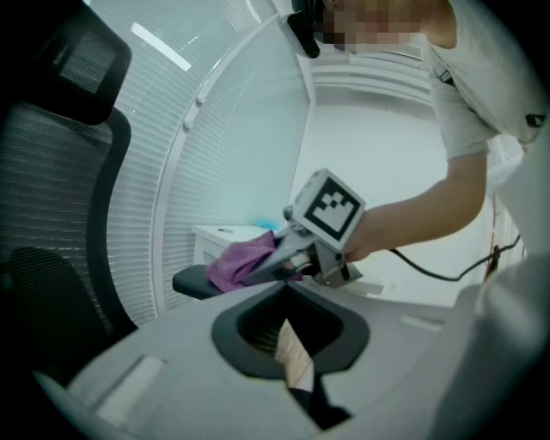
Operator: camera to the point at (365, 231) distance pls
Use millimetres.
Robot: Somewhere near 128 mm.
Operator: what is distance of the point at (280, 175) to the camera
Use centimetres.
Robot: I'd estimate 104.4 cm.
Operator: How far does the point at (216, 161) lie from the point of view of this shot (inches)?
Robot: Around 19.6 in.
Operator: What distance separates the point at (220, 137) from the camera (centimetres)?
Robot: It's about 47.7 cm away.
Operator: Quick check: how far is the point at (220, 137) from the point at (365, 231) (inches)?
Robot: Approximately 23.9 in.
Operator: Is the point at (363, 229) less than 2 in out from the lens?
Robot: No.
